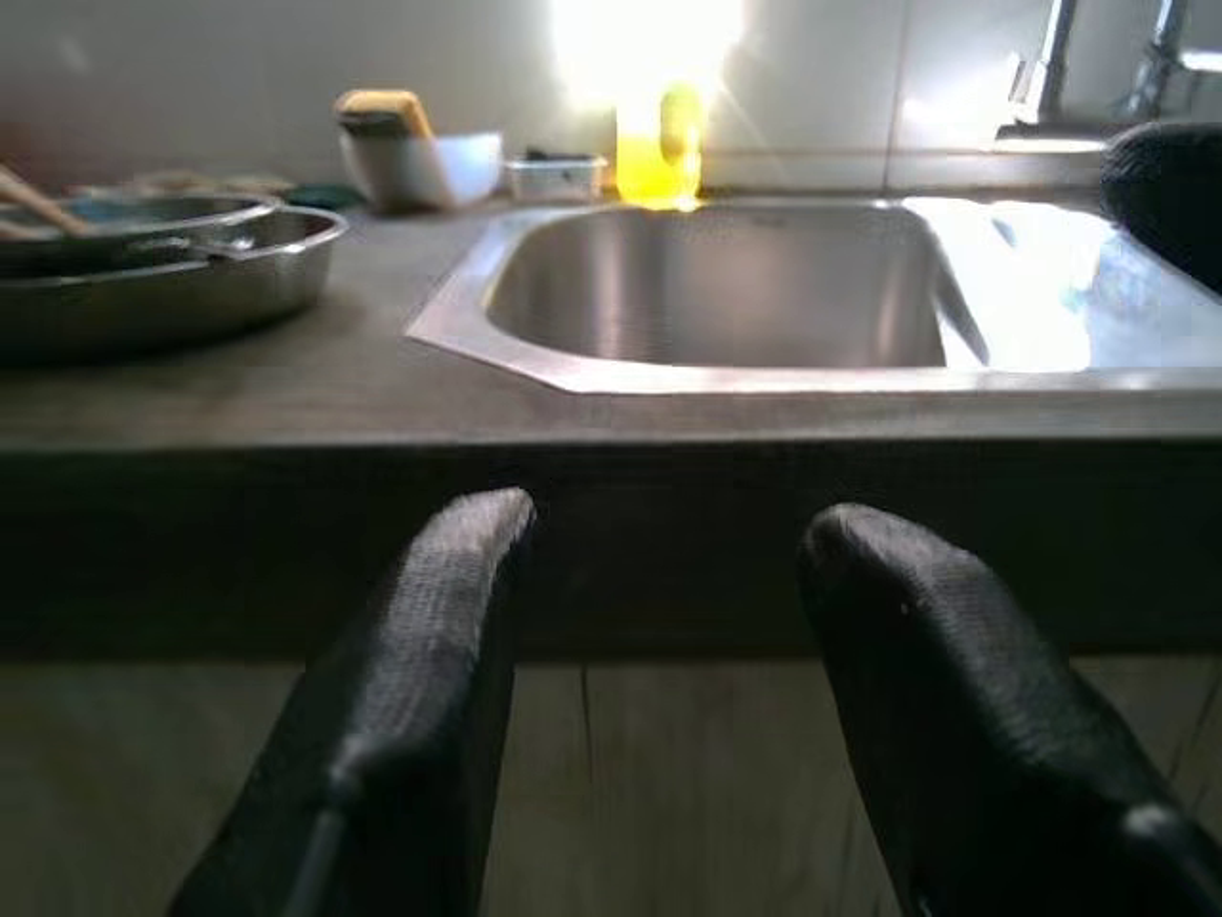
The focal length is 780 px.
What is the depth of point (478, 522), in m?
0.084
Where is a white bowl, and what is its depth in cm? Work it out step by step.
Pixel: (392, 170)
Opposite edges: (350, 171), (499, 171)
Size in pixels = 499 - 350 = 149 px
Real size ≈ 11.8 cm
Depth = focal length * real size / size in pixels = 780 * 11.8 / 149 = 61.8 cm
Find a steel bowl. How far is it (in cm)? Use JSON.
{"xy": [291, 249], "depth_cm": 31.3}
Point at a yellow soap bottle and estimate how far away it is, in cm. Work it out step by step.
Pixel: (659, 125)
Opposite edges: (660, 92), (660, 207)
Size in pixels = 207 - 92 = 115 px
Real size ≈ 9.0 cm
Depth = focal length * real size / size in pixels = 780 * 9.0 / 115 = 61.0 cm
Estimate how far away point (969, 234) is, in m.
0.650
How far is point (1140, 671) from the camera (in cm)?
26.2
